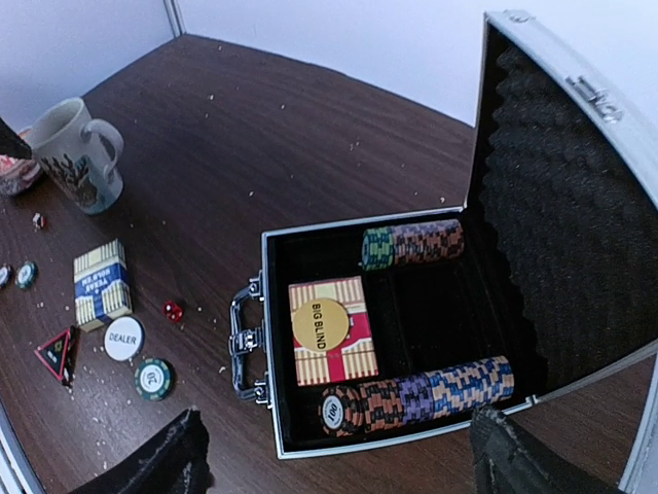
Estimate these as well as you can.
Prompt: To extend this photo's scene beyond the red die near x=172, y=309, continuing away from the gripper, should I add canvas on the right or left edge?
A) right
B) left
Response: B)

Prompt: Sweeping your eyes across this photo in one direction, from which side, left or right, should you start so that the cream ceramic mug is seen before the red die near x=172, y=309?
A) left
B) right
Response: A)

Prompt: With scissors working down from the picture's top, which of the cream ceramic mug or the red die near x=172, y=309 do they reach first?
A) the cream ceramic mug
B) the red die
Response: A)

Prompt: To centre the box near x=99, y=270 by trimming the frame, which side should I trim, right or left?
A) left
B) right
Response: B)

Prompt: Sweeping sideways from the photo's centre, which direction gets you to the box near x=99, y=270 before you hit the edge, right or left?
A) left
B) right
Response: A)

